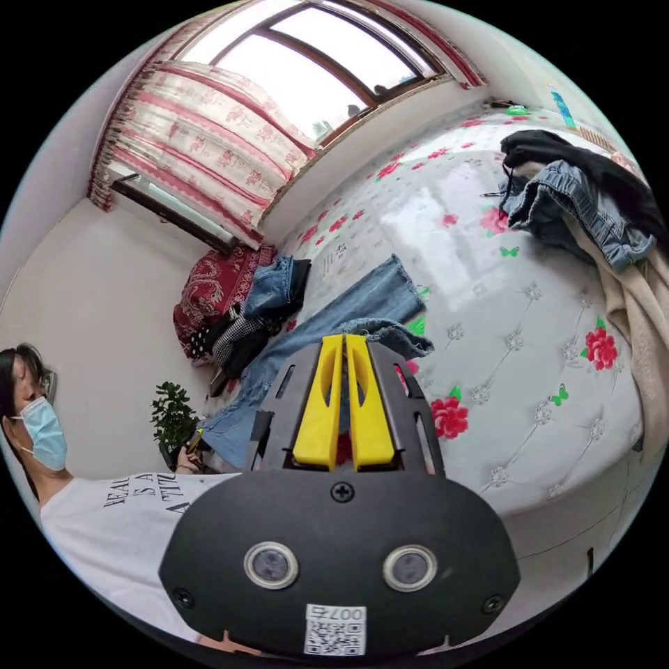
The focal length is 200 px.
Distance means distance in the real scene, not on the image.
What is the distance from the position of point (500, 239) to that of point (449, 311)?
1.090ft

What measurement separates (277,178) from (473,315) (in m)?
2.45

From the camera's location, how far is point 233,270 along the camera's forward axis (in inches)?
78.15

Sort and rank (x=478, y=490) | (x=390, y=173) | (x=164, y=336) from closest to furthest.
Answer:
1. (x=478, y=490)
2. (x=390, y=173)
3. (x=164, y=336)

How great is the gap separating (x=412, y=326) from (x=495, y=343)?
26.1 centimetres

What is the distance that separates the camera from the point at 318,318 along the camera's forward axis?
39.24 inches

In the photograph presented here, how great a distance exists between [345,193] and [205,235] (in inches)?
63.61

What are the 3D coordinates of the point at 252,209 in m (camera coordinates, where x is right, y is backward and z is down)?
(-1.014, -1.898, -1.602)

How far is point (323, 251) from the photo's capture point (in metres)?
1.39

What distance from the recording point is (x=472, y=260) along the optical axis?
1.720ft

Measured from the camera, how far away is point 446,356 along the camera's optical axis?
482 mm

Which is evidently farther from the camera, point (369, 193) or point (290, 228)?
point (290, 228)

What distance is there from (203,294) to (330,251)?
1.34 metres

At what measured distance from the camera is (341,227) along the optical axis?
137.2cm

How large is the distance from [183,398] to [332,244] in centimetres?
166.2

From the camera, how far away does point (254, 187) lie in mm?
1742

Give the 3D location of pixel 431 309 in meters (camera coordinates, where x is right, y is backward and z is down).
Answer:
(0.295, -0.575, -0.108)

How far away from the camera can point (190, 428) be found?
49.83 inches

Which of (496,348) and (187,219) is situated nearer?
(496,348)

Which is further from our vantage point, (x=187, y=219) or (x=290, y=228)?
(x=290, y=228)

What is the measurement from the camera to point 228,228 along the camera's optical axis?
6.213 feet

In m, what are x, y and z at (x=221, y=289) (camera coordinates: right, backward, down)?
(-1.211, -1.795, -0.566)

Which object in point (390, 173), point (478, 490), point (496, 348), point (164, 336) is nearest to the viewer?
point (478, 490)
